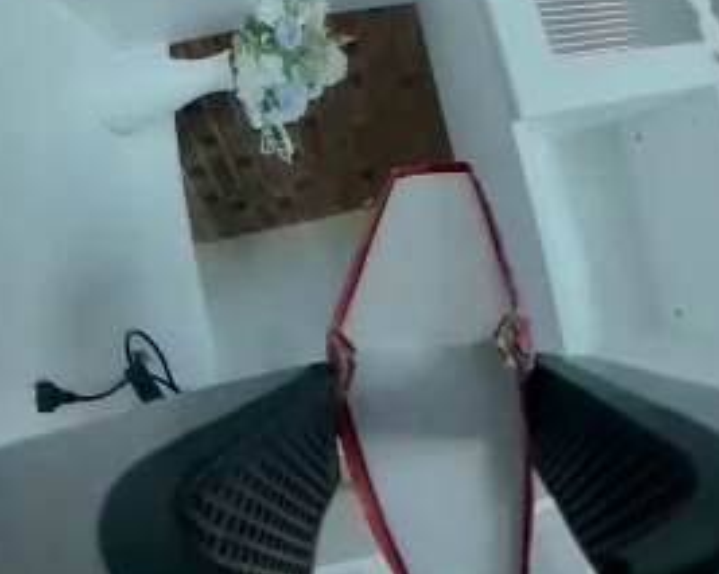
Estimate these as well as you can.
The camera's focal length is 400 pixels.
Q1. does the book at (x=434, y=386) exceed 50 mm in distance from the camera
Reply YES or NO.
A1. YES.

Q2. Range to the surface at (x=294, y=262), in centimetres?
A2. Estimated at 113.9 cm.

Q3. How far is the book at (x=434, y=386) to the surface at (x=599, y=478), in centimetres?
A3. Approximately 4.1 cm.

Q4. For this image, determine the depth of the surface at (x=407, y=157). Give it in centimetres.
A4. That's 102.7 cm.

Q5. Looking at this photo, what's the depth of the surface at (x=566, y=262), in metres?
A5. About 0.633 m from the camera.

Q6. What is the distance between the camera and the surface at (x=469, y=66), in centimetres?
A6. Its depth is about 42.8 cm.

